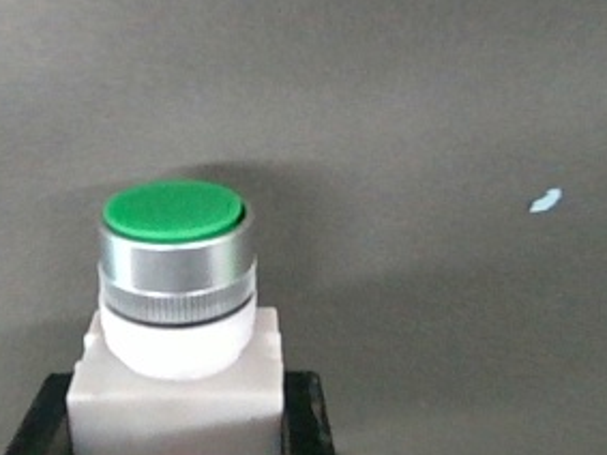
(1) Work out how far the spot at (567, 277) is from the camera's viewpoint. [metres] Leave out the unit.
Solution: 0.187
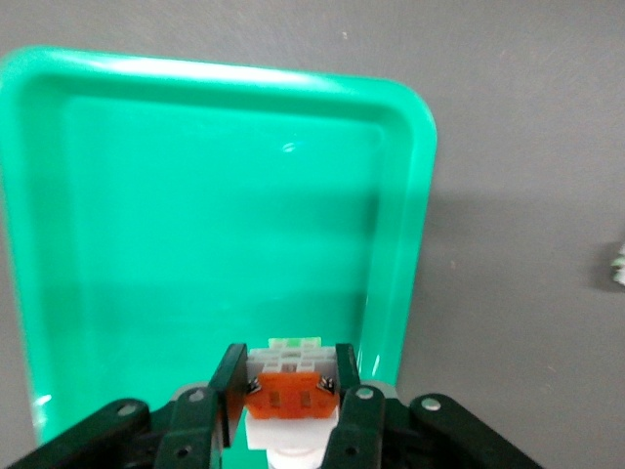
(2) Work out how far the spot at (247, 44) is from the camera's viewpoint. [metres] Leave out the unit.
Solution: 0.238
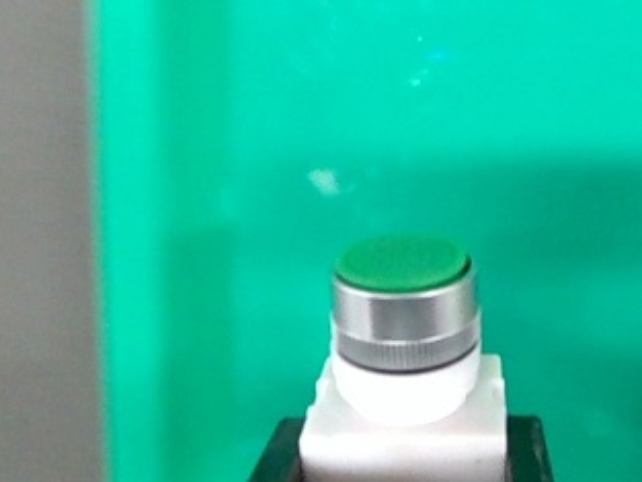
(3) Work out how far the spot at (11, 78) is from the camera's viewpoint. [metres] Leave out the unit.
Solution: 0.229
